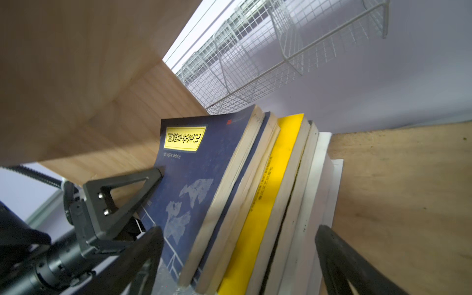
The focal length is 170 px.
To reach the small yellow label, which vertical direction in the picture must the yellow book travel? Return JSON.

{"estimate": "up"}

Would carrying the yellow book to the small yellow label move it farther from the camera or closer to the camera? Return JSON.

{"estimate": "farther"}

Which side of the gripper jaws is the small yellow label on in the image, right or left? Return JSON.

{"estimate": "left"}

